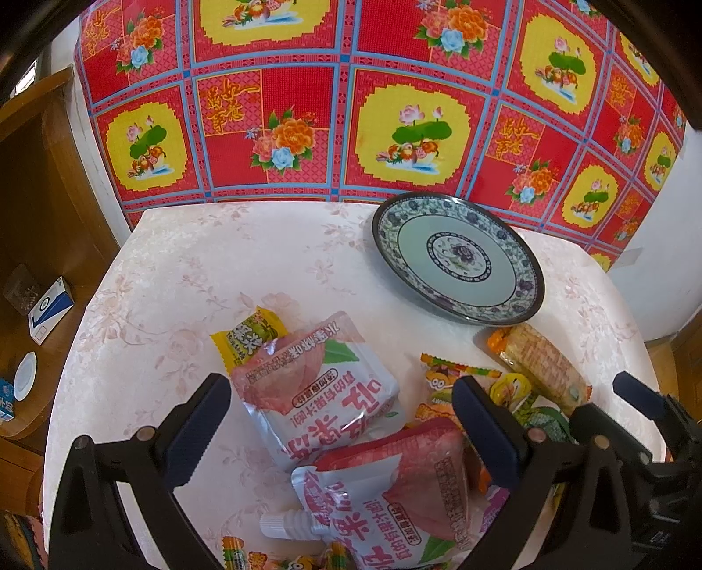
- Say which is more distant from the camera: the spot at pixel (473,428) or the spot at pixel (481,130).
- The spot at pixel (481,130) is the farther one.
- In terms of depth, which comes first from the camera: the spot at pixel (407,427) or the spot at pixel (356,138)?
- Should be the spot at pixel (407,427).
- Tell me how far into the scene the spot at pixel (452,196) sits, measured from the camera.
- The depth is 27.4 cm.
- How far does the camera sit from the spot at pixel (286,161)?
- 24.7 cm or so.
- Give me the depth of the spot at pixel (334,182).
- 26.8 cm or so.
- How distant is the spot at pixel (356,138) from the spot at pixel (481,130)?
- roughly 13.1 cm
